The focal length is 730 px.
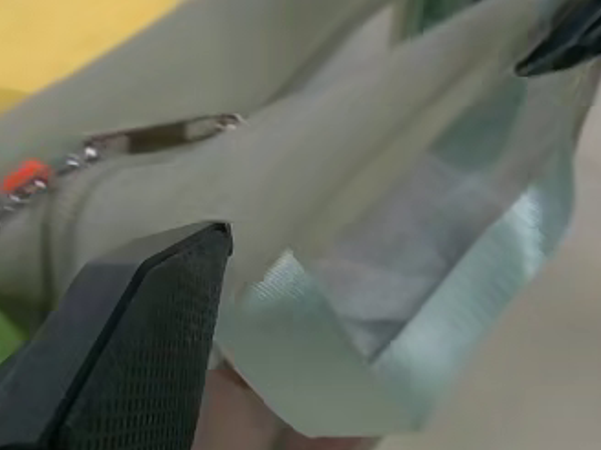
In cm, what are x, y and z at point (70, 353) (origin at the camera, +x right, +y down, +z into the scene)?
(-2.0, 1.2, 6.9)

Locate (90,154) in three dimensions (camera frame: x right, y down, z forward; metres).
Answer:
(-0.050, -0.017, 0.183)

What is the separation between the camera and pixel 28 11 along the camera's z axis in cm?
36.7

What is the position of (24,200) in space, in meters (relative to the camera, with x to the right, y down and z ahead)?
(-0.061, -0.006, 0.173)

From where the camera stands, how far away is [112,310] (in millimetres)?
73

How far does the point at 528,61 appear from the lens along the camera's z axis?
0.205 meters

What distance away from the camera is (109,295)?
7.5 cm

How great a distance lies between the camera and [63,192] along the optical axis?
0.566ft

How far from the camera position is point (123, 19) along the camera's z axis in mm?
362

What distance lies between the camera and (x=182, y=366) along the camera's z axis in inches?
3.43

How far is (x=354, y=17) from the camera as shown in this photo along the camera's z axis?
9.74 inches

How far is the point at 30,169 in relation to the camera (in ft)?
0.589
